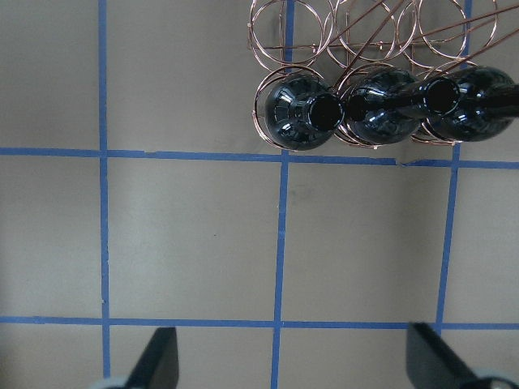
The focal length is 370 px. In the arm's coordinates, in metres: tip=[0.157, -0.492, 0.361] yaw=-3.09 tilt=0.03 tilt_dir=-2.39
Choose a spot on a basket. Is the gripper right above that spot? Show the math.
Basket: pixel (283, 33)
Where the gripper would land: (264, 217)
Error right in the picture ≈ 0.029 m
Error up in the picture ≈ 0.245 m
Picture right, in the arm's axes = (cos(yaw), sin(yaw)) = (cos(-3.09), sin(-3.09)) = (-0.999, -0.052)
Picture up, in the arm's axes = (-sin(yaw), cos(yaw)) = (0.052, -0.999)
Move = error right × picture right + error up × picture up = 0.029 × (-0.999, -0.052) + 0.245 × (0.052, -0.999) = (-0.016, -0.246) m
New position = tip + move = (0.157, -0.492) + (-0.016, -0.246) = (0.141, -0.738) m
Distance to move = √((-0.016)² + (-0.246)²) = 0.247 m
Lined up (within 0.02 m)? 0.247 ≥ 0.02, so no
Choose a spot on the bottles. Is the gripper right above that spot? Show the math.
Bottles: pixel (303, 113)
Where the gripper would land: (264, 217)
Error right in the picture ≈ 0.023 m
Error up in the picture ≈ 0.108 m
Picture right, in the arm's axes = (cos(yaw), sin(yaw)) = (cos(-3.09), sin(-3.09)) = (-0.999, -0.052)
Picture up, in the arm's axes = (-sin(yaw), cos(yaw)) = (0.052, -0.999)
Move = error right × picture right + error up × picture up = 0.023 × (-0.999, -0.052) + 0.108 × (0.052, -0.999) = (-0.017, -0.109) m
New position = tip + move = (0.157, -0.492) + (-0.017, -0.109) = (0.140, -0.601) m
Distance to move = √((-0.017)² + (-0.109)²) = 0.110 m
Lined up (within 0.02 m)? 0.110 ≥ 0.02, so no
